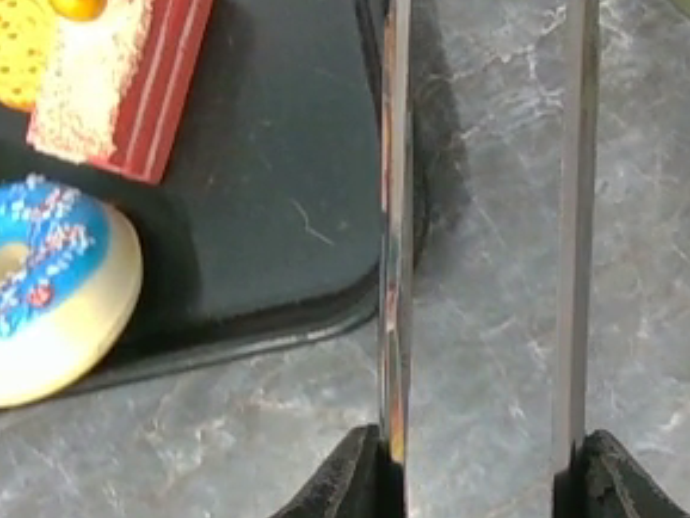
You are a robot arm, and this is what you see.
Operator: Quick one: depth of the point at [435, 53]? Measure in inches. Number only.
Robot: 11.3
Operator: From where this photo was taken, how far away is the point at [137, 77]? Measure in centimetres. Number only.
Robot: 28.4
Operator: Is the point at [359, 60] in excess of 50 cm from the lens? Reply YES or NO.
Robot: NO
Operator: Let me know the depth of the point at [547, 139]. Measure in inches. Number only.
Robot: 10.8
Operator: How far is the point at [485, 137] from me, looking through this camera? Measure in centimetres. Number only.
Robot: 28.0
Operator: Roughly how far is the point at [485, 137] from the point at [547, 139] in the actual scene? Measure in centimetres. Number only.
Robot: 1.9
